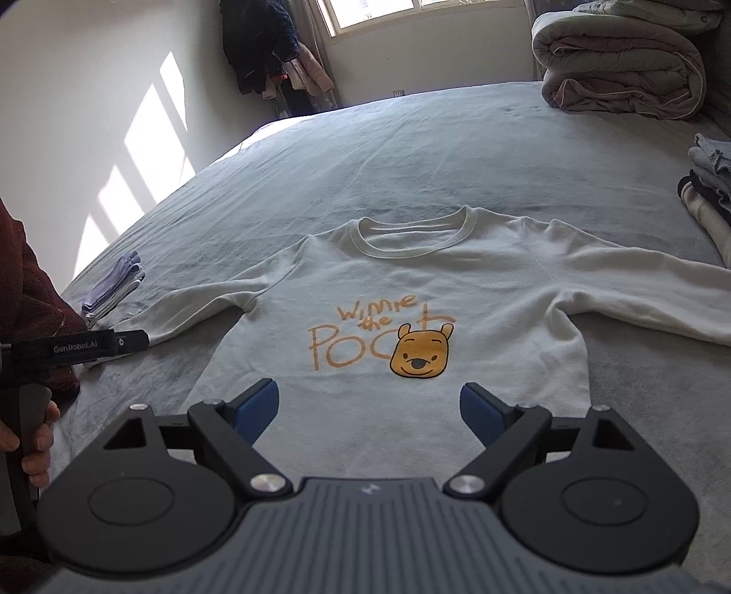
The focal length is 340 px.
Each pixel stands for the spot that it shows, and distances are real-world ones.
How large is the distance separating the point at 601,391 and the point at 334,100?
2771mm

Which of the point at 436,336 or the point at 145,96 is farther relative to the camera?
the point at 145,96

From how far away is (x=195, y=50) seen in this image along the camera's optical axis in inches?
67.52

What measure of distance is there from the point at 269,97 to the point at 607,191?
8.449 ft

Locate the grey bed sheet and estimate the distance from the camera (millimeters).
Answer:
[411, 151], 670 millimeters

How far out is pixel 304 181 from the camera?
72.8cm

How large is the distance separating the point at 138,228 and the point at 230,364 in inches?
41.25

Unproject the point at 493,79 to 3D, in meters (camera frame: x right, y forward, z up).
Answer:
(0.877, 1.879, 1.566)

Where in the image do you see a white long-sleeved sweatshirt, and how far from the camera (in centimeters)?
(411, 283), 34.4 centimeters

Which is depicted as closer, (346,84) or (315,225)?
(315,225)

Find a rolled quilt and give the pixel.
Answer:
(617, 69)

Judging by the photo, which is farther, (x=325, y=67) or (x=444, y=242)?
(x=325, y=67)

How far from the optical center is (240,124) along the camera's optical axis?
2.249 m

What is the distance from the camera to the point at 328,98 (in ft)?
7.637

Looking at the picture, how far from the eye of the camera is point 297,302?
1.232 feet

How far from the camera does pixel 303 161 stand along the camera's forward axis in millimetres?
871

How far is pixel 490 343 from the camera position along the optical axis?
25.6 cm

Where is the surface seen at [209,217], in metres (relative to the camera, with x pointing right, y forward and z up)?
(-0.389, 0.755, 0.211)

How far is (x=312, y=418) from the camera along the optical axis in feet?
0.837

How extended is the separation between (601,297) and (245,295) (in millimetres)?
381
